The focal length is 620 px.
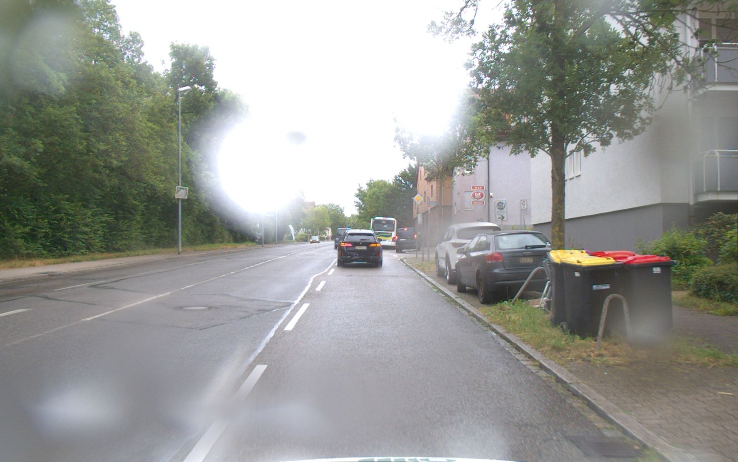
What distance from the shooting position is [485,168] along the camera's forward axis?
45.2 m

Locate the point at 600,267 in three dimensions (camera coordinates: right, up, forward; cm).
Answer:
(296, -51, 813)

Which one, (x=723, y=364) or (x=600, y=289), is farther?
(x=600, y=289)

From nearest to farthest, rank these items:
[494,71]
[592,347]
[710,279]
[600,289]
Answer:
[592,347], [600,289], [494,71], [710,279]

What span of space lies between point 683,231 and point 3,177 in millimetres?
26181

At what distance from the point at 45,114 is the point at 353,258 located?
577 inches

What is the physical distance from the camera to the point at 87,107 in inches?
1184

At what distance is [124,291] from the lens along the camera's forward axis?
14280 millimetres

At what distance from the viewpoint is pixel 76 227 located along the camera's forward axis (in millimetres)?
30435

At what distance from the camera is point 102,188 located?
113ft

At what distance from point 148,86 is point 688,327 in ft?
124

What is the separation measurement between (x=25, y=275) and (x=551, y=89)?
17986mm

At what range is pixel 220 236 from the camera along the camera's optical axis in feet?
220

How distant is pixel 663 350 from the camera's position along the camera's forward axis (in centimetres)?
726

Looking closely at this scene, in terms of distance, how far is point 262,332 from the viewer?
8.86m

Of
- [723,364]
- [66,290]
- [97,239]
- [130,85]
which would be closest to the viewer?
[723,364]

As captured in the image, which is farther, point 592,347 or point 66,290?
point 66,290

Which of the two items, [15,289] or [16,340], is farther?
[15,289]

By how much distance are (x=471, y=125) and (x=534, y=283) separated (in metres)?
13.0

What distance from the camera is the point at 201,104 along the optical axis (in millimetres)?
53976

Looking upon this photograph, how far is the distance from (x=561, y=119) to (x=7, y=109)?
29.1m

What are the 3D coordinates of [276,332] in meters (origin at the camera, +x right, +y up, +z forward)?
(-1.39, -1.41, 8.74)

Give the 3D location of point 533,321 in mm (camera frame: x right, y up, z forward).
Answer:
(2307, -1308, 9041)
